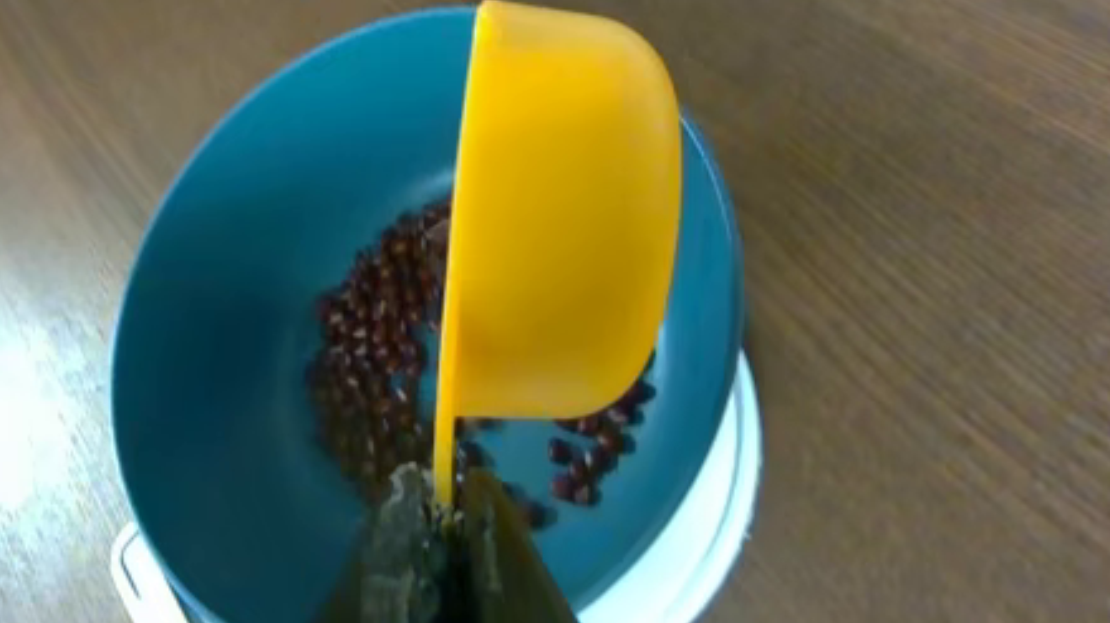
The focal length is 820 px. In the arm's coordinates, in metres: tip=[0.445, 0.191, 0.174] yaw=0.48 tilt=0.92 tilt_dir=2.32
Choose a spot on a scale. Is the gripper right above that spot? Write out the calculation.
Scale: pixel (649, 604)
Going straight down, the gripper lands at: (615, 553)
Offset right in the image ≈ 0.001 m
Offset up in the image ≈ -0.011 m
Image right, in the arm's axes = (cos(yaw), sin(yaw)) = (cos(0.48), sin(0.48)) = (0.887, 0.462)
Image up, in the arm's axes = (-sin(yaw), cos(yaw)) = (-0.462, 0.887)
Move = offset right · image right + offset up · image up = 0.001 · (0.887, 0.462) + (-0.011) · (-0.462, 0.887) = (0.006, -0.009) m
Goal = tip + move = (0.445, 0.191) + (0.006, -0.009) = (0.451, 0.182) m
Distance to move = √(0.006² + (-0.009)²) = 0.011 m
Lined up (within 0.02 m)? 0.011 < 0.02, so yes
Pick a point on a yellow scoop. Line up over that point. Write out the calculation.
Yellow scoop: pixel (566, 200)
Going straight down, the gripper lands at: (615, 553)
Offset right in the image ≈ 0.017 m, after correcting for the viewing angle (in raw pixels, the point is left of the landing spot)
Offset up in the image ≈ 0.035 m
Image right, in the arm's axes = (cos(yaw), sin(yaw)) = (cos(0.48), sin(0.48)) = (0.887, 0.462)
Image up, in the arm's axes = (-sin(yaw), cos(yaw)) = (-0.462, 0.887)
Move = offset right · image right + offset up · image up = 0.017 · (0.887, 0.462) + 0.035 · (-0.462, 0.887) = (-0.001, 0.039) m
Goal = tip + move = (0.445, 0.191) + (-0.001, 0.039) = (0.444, 0.230) m
Distance to move = √((-0.001)² + 0.039²) = 0.039 m
Lined up already (within 0.02 m)? 0.039 ≥ 0.02, so no
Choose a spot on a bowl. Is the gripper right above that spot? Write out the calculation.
Bowl: pixel (329, 155)
Going straight down, the gripper lands at: (615, 553)
Offset right in the image ≈ -0.084 m
Offset up in the image ≈ 0.122 m
Image right, in the arm's axes = (cos(yaw), sin(yaw)) = (cos(0.48), sin(0.48)) = (0.887, 0.462)
Image up, in the arm's axes = (-sin(yaw), cos(yaw)) = (-0.462, 0.887)
Move = offset right · image right + offset up · image up = -0.084 · (0.887, 0.462) + 0.122 · (-0.462, 0.887) = (-0.131, 0.069) m
Goal = tip + move = (0.445, 0.191) + (-0.131, 0.069) = (0.314, 0.260) m
Distance to move = √((-0.131)² + 0.069²) = 0.148 m
Lined up (within 0.02 m)? 0.148 ≥ 0.02, so no
